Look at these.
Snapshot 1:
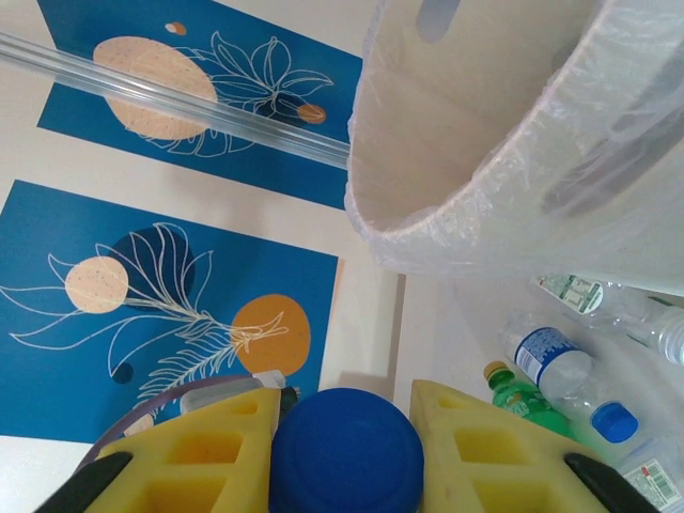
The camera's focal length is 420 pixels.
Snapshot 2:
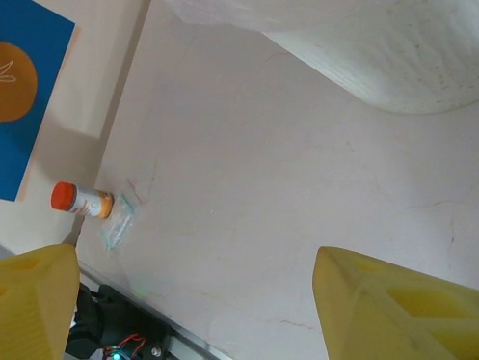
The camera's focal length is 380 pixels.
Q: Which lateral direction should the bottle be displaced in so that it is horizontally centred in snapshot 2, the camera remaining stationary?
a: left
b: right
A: b
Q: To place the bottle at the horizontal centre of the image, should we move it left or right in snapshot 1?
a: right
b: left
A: b
